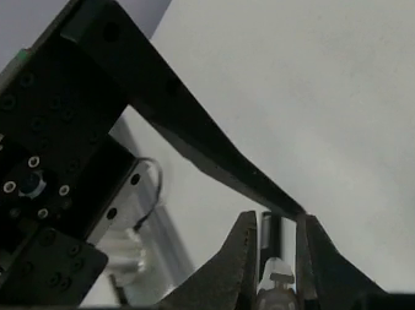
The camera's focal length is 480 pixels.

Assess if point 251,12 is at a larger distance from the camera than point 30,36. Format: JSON {"answer": false}
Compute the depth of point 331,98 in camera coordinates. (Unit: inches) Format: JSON {"answer_in": 18.3}
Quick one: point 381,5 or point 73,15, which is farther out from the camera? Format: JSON {"answer": "point 381,5"}
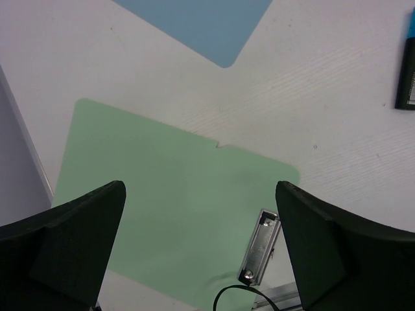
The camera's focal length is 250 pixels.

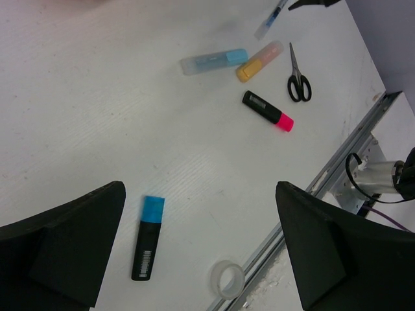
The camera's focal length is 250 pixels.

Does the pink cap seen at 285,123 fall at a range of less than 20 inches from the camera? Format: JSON {"answer": true}
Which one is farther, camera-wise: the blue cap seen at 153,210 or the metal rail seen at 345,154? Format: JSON {"answer": "metal rail"}
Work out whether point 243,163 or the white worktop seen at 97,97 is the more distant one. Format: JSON {"answer": "point 243,163"}
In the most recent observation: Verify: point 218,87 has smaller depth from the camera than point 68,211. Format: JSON {"answer": false}
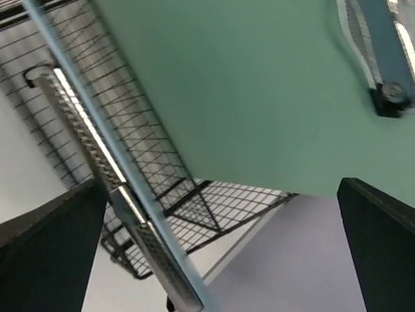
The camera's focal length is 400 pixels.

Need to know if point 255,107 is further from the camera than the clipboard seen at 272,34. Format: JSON {"answer": true}
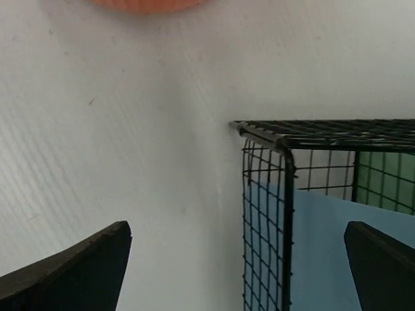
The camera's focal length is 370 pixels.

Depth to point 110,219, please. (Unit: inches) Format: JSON {"answer_in": 9.5}
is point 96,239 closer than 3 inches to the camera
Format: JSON {"answer": false}
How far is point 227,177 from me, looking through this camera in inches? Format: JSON {"answer_in": 9.8}
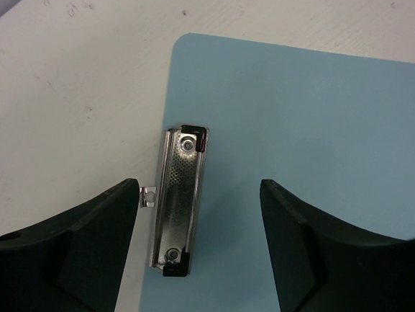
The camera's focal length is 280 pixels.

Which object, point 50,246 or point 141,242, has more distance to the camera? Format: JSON {"answer": "point 141,242"}
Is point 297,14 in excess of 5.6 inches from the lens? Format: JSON {"answer": true}
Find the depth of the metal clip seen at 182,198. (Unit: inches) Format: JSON {"answer_in": 6.9}
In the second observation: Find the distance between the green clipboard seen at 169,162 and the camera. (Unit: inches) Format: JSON {"answer_in": 12.9}
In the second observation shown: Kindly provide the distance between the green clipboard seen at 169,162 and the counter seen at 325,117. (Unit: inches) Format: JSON {"answer_in": 7.7}
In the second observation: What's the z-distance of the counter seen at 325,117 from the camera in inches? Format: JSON {"answer_in": 11.4}
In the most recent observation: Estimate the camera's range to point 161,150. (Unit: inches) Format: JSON {"answer_in": 7.1}
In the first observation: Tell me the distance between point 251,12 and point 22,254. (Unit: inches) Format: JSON {"answer_in": 17.9}
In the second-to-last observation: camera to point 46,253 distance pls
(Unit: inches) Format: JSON {"answer_in": 9.4}
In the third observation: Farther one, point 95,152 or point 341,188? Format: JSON {"answer": "point 341,188"}
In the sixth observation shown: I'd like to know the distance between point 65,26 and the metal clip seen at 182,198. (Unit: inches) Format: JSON {"answer_in": 5.3}
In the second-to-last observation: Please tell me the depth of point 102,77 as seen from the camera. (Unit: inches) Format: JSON {"answer_in": 8.9}
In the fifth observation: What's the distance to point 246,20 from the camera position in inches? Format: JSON {"answer_in": 9.2}
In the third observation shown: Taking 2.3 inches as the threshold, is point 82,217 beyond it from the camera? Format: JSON {"answer": true}
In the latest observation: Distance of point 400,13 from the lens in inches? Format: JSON {"answer_in": 6.9}
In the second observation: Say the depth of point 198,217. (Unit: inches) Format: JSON {"answer_in": 12.8}
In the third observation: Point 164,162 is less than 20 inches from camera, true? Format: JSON {"answer": true}
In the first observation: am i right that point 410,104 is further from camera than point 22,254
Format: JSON {"answer": true}
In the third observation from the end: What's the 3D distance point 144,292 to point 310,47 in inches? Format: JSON {"answer_in": 14.5}
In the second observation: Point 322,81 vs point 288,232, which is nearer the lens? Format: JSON {"answer": "point 288,232"}
